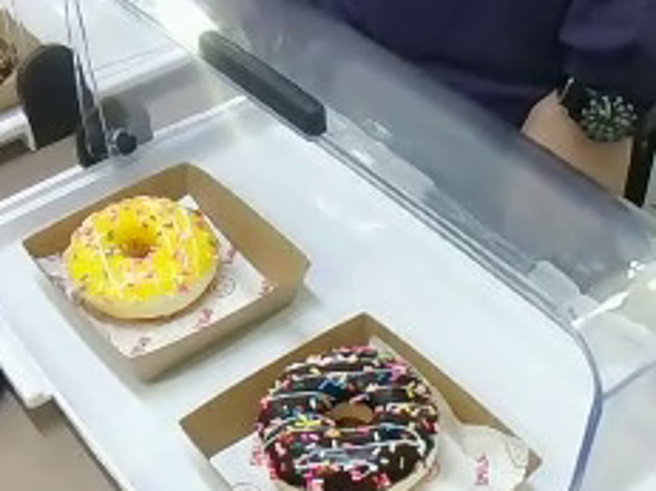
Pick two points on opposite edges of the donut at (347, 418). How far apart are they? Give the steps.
Physical size ≈ 8.9 cm
Edges: (265, 453), (432, 405)
Size in pixels = √((432 − 265)² + (453 − 405)²) = 174 px
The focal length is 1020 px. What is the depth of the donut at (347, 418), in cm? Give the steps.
Distance = focal length × physical size / size in pixels = 1020 × 8.9 / 174 = 52.2 cm
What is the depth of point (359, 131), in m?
0.424
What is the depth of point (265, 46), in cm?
47.3
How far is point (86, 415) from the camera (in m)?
0.563
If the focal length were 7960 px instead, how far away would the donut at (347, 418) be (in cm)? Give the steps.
Distance = focal length × physical size / size in pixels = 7960 × 8.9 / 174 = 407.1 cm
